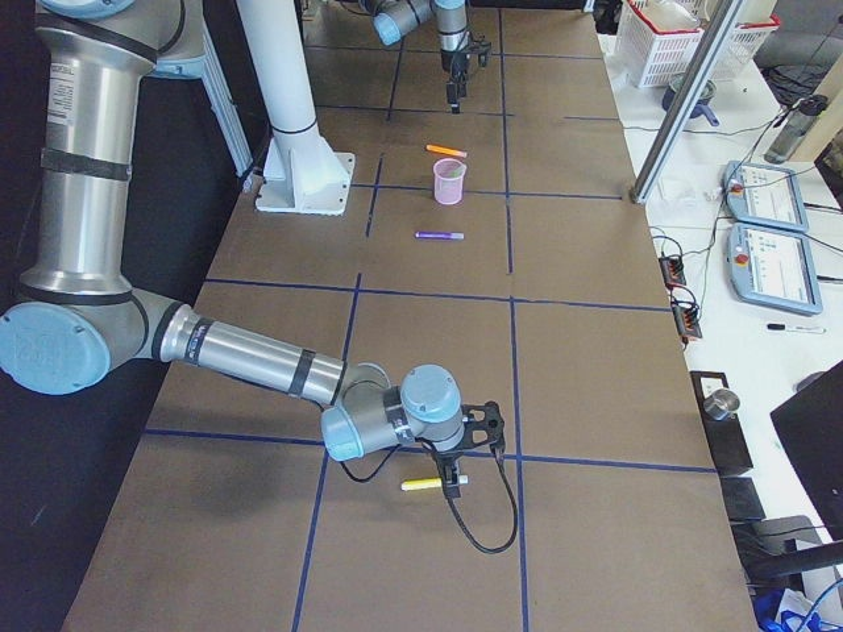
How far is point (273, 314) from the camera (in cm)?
121.4
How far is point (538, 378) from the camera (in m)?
1.112
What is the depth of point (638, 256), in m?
1.321
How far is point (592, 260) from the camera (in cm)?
131.5
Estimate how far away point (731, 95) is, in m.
1.955
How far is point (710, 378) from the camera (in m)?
1.150
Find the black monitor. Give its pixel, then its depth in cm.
(809, 424), 91.0 cm
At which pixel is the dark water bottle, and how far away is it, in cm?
(800, 116), 163.2 cm
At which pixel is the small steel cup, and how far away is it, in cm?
(721, 403), 108.0 cm
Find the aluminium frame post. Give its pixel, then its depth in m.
(718, 21), 1.028 m
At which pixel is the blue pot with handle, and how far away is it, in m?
(704, 107), 1.770 m
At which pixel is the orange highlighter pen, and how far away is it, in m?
(457, 153), 1.571 m
